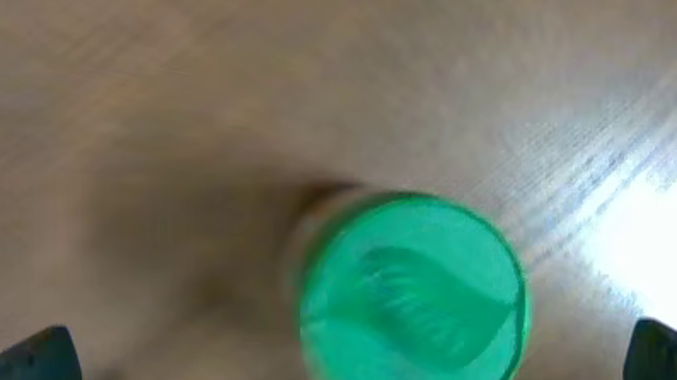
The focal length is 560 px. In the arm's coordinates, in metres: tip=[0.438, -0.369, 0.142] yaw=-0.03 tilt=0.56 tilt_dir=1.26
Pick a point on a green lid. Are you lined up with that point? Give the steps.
Green lid: at (413, 310)
Spot straight below the gripper: (317, 297)
Error right in the picture ≈ 0.027 m
Error up in the picture ≈ -0.004 m
Picture right, in the arm's axes = (cos(yaw), sin(yaw)) = (cos(-0.03), sin(-0.03)) = (1.000, -0.030)
Picture up, in the arm's axes = (-sin(yaw), cos(yaw)) = (0.030, 1.000)
Move = error right · picture right + error up · picture up = 0.027 · (1.000, -0.030) + (-0.004) · (0.030, 1.000) = (0.027, -0.005) m
New position = tip + move = (0.438, -0.369) + (0.027, -0.005) = (0.465, -0.374) m
Distance to move = √(0.027² + (-0.005)²) = 0.027 m
Lined up (within 0.02 m)? 0.027 ≥ 0.02, so no
